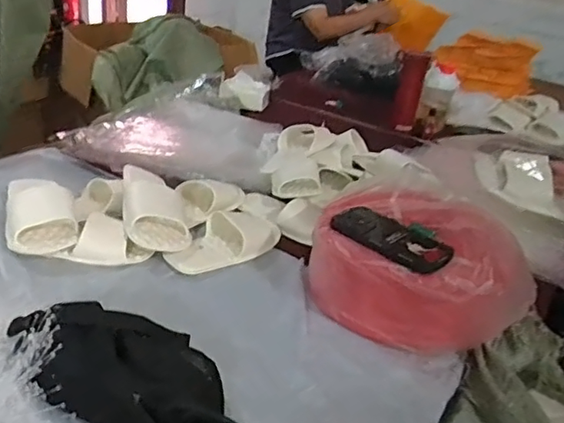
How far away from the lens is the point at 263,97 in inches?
64.21

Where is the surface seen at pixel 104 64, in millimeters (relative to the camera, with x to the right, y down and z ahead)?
(-648, -535, 1988)

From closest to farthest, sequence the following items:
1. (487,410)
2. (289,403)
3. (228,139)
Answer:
(289,403) < (487,410) < (228,139)

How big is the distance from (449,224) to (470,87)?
4.478 ft

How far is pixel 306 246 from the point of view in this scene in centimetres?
95.7

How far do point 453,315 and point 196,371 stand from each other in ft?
1.050

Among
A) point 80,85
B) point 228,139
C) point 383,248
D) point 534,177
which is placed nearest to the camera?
point 383,248

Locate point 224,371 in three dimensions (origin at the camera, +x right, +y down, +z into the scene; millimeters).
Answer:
(-70, 194, 660)

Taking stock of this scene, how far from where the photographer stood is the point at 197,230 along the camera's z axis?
974 mm

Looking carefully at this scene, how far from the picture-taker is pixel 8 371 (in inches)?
23.28

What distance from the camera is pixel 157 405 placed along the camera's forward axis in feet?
1.774

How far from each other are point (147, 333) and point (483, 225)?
48.4 cm

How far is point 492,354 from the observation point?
2.501 feet

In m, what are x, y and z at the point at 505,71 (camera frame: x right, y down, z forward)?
(0.680, -0.424, 1.763)

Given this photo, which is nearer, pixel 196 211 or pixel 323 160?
pixel 196 211

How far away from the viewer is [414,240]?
78.1 centimetres

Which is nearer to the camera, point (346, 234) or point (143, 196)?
point (346, 234)

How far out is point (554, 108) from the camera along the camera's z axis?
67.25 inches

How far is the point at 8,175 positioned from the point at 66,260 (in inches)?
16.24

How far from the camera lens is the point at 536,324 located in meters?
0.842

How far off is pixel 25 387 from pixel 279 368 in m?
0.291

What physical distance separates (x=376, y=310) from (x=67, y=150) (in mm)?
815

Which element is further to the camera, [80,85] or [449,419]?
[80,85]
